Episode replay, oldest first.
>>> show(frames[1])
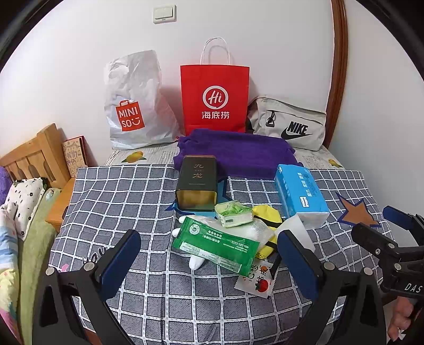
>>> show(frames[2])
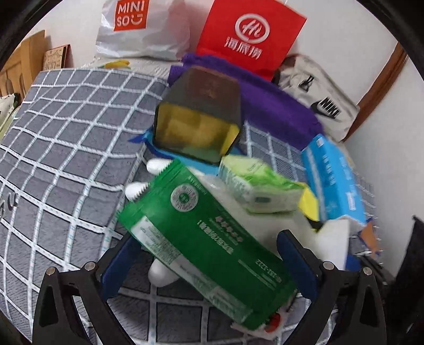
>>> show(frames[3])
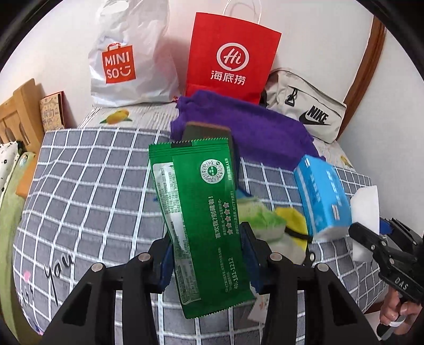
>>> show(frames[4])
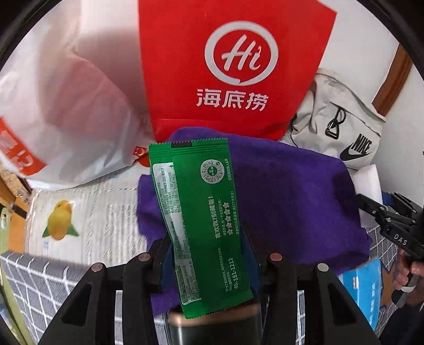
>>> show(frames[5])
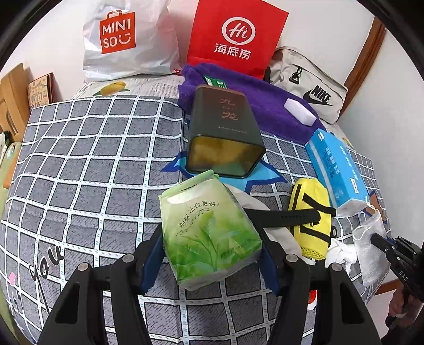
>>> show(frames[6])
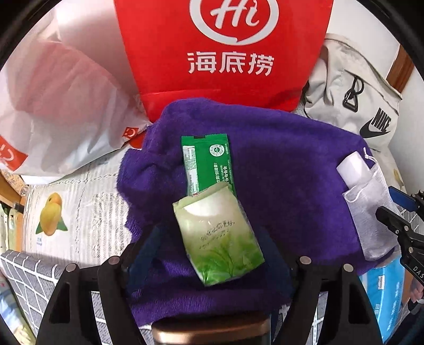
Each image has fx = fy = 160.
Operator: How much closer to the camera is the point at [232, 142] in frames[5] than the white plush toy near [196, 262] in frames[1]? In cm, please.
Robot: 7 cm
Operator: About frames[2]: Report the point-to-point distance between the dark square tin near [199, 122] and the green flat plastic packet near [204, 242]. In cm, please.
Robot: About 10 cm
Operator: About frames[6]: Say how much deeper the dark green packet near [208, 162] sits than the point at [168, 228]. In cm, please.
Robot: About 6 cm
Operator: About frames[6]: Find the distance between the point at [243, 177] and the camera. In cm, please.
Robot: About 18 cm
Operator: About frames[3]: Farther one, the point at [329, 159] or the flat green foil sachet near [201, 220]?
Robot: The point at [329, 159]
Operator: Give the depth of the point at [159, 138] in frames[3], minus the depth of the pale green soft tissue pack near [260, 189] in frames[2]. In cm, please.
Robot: 18 cm
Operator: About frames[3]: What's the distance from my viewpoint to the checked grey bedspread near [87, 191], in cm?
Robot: About 20 cm
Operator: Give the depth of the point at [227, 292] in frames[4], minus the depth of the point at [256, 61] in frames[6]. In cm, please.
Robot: -6 cm
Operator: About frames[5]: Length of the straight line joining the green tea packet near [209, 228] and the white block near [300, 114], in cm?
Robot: About 38 cm
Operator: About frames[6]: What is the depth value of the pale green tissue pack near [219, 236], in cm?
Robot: About 12 cm
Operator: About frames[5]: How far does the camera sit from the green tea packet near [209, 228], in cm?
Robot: About 9 cm
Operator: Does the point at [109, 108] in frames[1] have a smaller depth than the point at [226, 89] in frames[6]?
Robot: No
